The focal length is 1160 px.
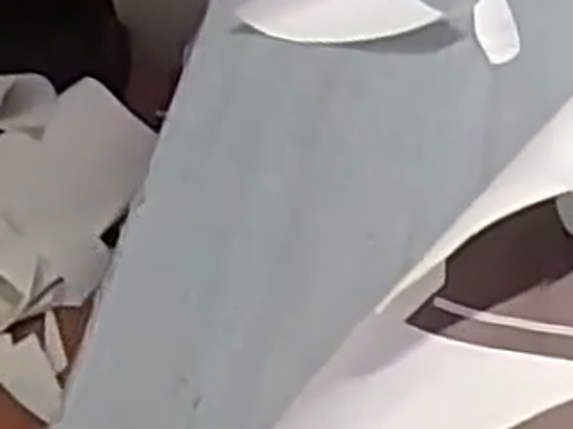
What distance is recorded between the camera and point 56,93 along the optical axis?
6.219ft

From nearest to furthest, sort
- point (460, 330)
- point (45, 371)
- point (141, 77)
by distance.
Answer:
point (460, 330) → point (45, 371) → point (141, 77)

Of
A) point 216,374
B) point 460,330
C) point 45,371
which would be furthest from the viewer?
point 45,371

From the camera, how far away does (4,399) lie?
1.67 m

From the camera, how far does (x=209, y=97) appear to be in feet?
3.38

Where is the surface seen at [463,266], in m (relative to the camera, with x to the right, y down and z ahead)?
(0.127, 0.037, 0.830)

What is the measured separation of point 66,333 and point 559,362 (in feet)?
3.35

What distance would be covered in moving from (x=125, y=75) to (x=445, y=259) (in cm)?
126.7

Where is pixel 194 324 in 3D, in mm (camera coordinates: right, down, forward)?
(-74, 89, 965)

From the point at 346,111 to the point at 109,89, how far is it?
38.61 inches

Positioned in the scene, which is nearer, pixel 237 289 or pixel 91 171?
pixel 237 289

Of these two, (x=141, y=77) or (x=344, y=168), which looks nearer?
(x=344, y=168)

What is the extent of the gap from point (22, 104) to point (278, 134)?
39.08 inches

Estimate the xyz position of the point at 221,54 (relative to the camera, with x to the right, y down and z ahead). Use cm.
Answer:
(-5.9, -14.5, 105.2)

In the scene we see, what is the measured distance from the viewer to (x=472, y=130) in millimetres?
1004

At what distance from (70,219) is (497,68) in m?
0.94

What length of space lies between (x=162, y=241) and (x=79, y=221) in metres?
0.84

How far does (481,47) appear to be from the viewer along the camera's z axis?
1.03 meters

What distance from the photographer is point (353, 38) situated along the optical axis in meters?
1.05

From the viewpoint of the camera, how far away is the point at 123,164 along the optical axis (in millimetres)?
1843

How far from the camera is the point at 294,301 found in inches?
37.57

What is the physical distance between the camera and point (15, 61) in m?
2.01

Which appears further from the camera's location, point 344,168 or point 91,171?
point 91,171
